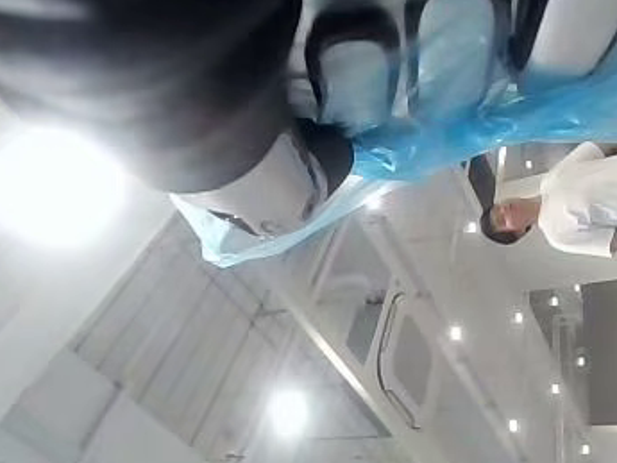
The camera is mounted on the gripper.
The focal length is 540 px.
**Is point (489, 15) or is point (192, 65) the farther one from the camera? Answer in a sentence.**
Given point (489, 15) and point (192, 65), the farther one from the lens is point (489, 15).

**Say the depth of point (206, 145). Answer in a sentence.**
The z-distance from the camera to point (206, 145) is 7.5cm.

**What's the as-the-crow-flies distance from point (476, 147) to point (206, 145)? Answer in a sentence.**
In the real scene, point (476, 147) and point (206, 145) are separated by 6.4cm, point to point.

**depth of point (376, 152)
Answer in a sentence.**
From where the picture was taken, point (376, 152) is about 11.5cm away.

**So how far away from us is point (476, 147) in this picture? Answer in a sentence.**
From where the picture was taken, point (476, 147) is about 11.4cm away.

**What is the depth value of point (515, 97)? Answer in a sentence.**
In camera coordinates, point (515, 97) has a depth of 10.6cm.

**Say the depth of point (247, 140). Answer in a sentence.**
The depth at point (247, 140) is 7.8cm.

